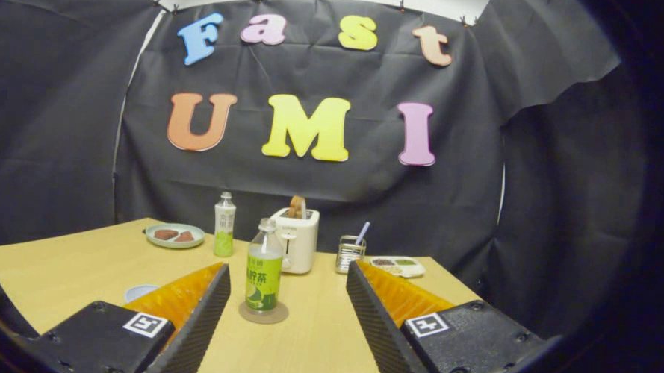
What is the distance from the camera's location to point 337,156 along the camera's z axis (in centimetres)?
90.5

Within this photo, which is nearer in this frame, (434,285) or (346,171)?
(434,285)

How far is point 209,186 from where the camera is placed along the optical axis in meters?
0.87

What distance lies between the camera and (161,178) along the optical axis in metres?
0.84

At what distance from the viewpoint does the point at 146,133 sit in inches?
32.59

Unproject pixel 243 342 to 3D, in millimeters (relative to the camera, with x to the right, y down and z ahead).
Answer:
(-123, 291, 284)

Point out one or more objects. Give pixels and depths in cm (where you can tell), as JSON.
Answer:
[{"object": "wooden table", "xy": [68, 269]}, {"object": "plate", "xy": [175, 236], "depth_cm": 66.6}, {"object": "round coaster", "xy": [266, 318], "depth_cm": 36.7}, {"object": "small metal holder", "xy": [350, 252], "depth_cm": 67.1}, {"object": "pale cup", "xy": [138, 291], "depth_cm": 22.9}, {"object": "flat tray", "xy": [396, 265], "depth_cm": 65.8}]

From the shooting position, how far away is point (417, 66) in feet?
2.93

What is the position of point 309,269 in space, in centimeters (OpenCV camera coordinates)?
(-5.4, 26.4, 62.5)

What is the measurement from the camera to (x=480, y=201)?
0.86 meters

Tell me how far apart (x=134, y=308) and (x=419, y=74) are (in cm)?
114.4

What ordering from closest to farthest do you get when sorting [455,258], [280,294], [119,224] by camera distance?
[280,294], [119,224], [455,258]

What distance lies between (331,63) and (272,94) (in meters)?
0.30

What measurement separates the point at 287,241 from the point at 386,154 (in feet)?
1.75

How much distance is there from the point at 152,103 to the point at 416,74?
1.23m

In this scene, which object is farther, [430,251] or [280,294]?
[430,251]

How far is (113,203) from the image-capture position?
81.5 centimetres

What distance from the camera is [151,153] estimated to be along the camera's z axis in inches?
32.87
